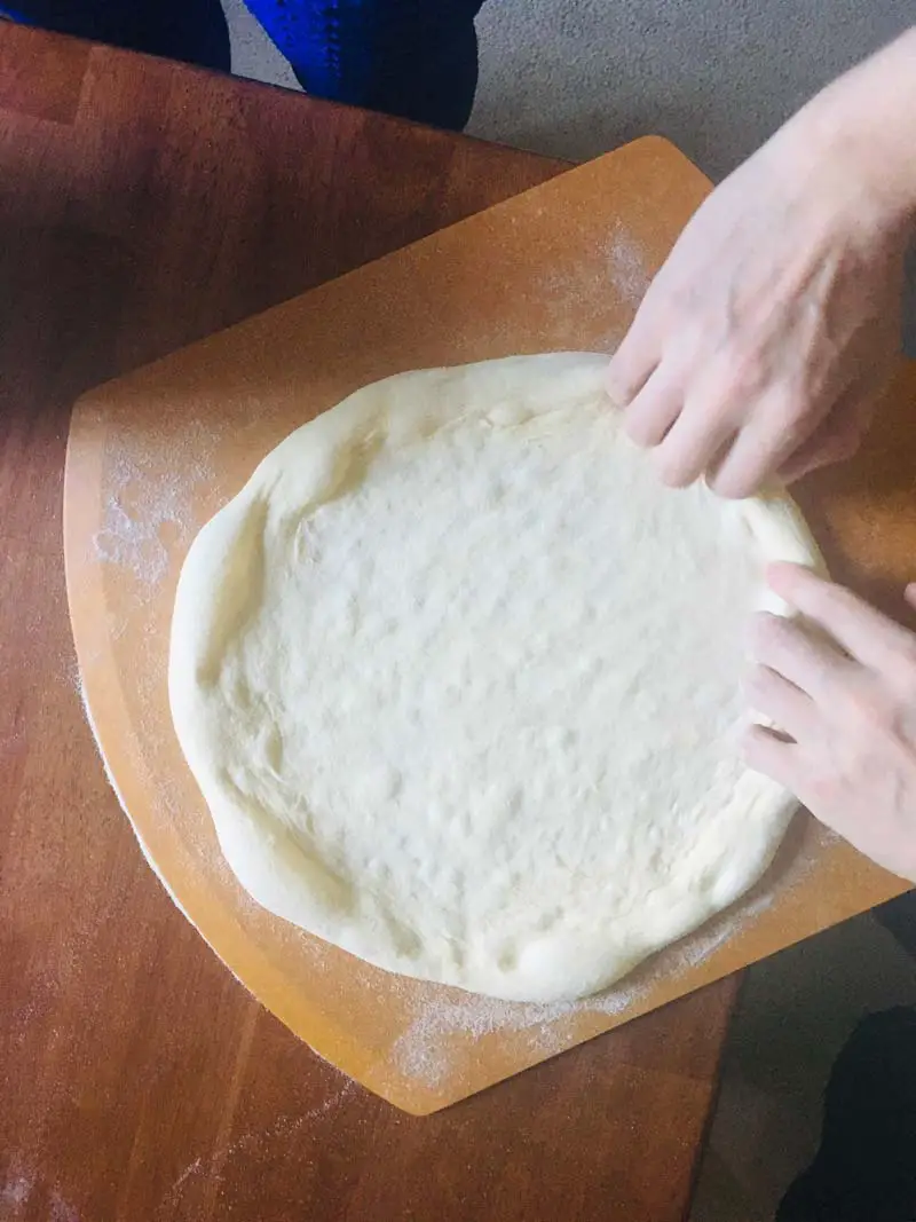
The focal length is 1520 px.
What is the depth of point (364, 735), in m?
0.763
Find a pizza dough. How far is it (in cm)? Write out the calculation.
Pixel: (481, 680)
Endpoints: (354, 397), (608, 984)
Size in the image = √((608 - 354)² + (984 - 397)²) = 640 px
Physical size ≈ 32.0 cm
Distance from the camera = focal length · physical size / size in the image = 1520 · 32.0 / 640 = 76.0 cm
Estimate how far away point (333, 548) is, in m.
0.763
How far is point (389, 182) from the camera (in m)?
0.773
